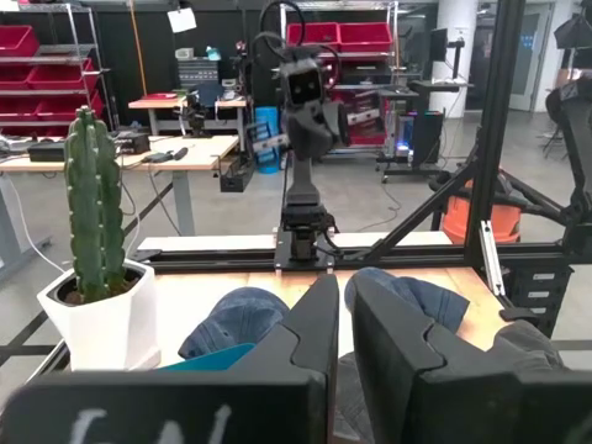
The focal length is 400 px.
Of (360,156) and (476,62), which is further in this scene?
(360,156)

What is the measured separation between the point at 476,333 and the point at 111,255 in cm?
57.7

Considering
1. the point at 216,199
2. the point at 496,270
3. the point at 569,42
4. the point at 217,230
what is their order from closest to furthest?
the point at 496,270 → the point at 217,230 → the point at 216,199 → the point at 569,42

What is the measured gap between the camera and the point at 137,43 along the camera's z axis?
169.76 inches

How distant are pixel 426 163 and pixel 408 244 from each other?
10.929ft

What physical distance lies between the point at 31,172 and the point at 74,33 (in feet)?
9.859

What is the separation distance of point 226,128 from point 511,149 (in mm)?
3337

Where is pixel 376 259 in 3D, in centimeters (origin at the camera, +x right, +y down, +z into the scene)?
(17.3, 8.1, 85.0)

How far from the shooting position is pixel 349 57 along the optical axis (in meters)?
4.187

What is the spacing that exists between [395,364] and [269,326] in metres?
0.556

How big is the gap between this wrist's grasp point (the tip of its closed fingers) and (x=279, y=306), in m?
0.555

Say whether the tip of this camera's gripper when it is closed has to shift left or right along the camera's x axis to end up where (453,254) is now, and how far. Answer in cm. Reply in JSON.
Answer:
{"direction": "right", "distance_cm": 33.4}

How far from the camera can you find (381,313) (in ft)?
0.262

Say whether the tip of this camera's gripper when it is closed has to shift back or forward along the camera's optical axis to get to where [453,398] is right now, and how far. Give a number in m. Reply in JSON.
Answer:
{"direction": "back", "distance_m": 0.060}

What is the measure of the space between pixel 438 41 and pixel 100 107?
3.528m

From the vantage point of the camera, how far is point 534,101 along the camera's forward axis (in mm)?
4754

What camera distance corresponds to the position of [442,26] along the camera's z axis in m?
3.959

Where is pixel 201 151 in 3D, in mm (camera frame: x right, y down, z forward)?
(-514, -387, 2206)

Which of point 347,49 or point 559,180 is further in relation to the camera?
point 347,49

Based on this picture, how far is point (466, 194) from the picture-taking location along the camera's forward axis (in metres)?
0.909

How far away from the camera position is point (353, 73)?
13.893 feet

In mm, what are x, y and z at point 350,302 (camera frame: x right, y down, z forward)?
(101, 148, 727)

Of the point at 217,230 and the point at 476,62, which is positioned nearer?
the point at 217,230

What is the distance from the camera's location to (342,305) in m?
0.730

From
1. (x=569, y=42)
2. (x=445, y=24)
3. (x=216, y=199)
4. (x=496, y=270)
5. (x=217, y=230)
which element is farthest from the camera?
(x=569, y=42)

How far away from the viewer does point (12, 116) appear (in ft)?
13.773

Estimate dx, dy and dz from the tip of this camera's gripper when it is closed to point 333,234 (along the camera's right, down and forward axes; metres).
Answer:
(0.078, 0.012, 0.861)
